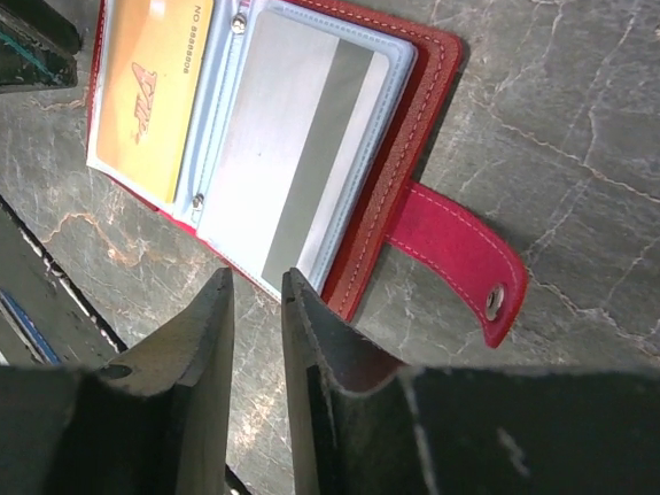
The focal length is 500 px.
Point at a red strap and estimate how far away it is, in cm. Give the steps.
Location: (435, 231)
Opposite edges: (403, 195), (516, 314)
Size in the image = √((516 − 403)² + (314 − 195)²) = 164 px
True size ≈ 4.5 cm
Distance = focal length × true size / size in the image = 500 × 4.5 / 164 = 13.7 cm
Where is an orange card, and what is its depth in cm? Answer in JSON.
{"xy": [162, 9], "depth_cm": 19.0}
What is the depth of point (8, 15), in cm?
18.6
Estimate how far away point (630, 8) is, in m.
0.111
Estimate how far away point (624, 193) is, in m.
0.118
